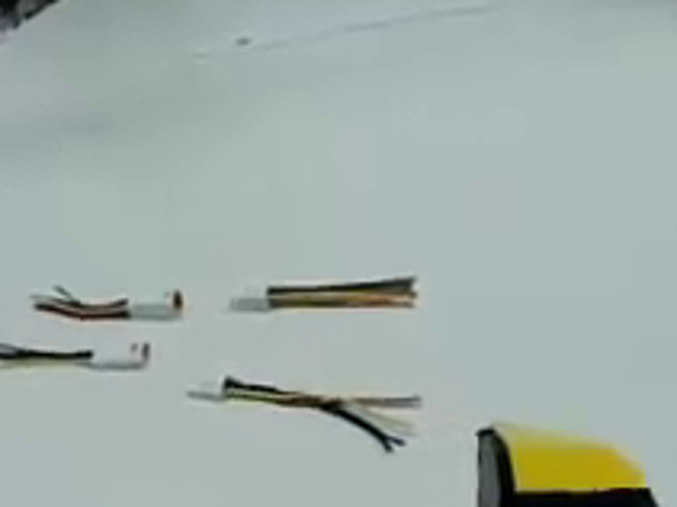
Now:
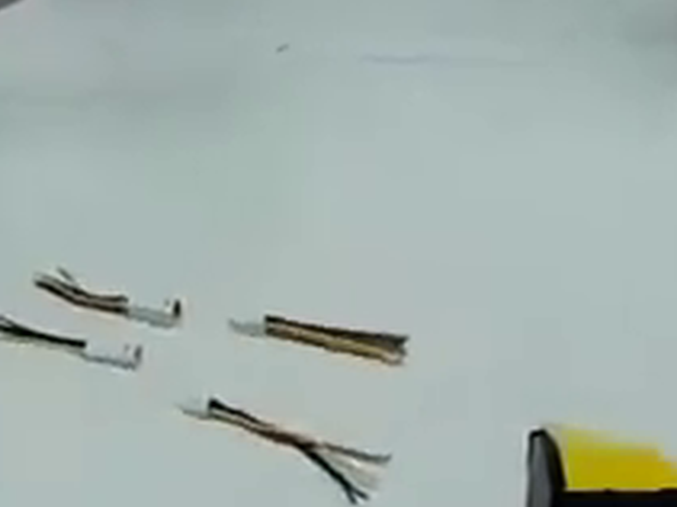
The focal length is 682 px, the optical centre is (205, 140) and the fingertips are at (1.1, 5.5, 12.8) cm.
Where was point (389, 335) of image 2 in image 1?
[396, 280]
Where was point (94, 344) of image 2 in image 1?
[101, 352]
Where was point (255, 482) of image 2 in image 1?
[279, 451]
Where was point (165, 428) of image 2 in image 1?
[183, 416]
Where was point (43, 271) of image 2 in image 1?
[41, 293]
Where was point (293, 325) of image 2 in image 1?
[296, 291]
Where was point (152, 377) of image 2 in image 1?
[162, 370]
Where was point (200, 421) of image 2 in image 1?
[218, 404]
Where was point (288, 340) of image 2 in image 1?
[294, 307]
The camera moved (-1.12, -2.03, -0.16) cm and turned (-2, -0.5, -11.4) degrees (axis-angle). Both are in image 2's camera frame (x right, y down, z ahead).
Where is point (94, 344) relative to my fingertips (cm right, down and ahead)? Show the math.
Same point in image 1: (101, 352)
Lens distortion: small
Corrected for the turn = (101, 352) rotated by (2, 0.5, 11.4) degrees = (71, 302)
Shift in y = 302 − 344 = -42 px
Pixels from centre = 302 − 140 = 162 px
Depth = (focal length × move down − pixels from centre × move ahead) ÷ shift = (682 × (-2.03) − 162 × (-0.16)) ÷ (-42) = (-1384.46 − (-25.92)) ÷ (-42) = -1358.54 ÷ (-42) = 32.3 cm
Right of the camera ≈ -5.4 cm
Down from the camera ≈ 10.1 cm
From the fingertips = (right, down, depth) − fingertips = (-5.4, 10.1, 32.3) − (1.1, 5.5, 12.8) = (-6.5, 4.6, 19.5) cm
Would the fingertips close on that exact spot? no
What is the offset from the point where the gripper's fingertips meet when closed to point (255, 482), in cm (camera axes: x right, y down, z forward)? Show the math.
Same point in image 1: (279, 451)
Lens distortion: too large to triangulate
Depth by eye ≈ 23.4 cm
Right of the camera ≈ 1.9 cm
Down from the camera ≈ 12.9 cm
From the fingertips = (right, down, depth) − fingertips = (1.9, 12.9, 23.4) − (1.1, 5.5, 12.8) = (0.8, 7.4, 10.6) cm
Would the fingertips close on that exact spot? no
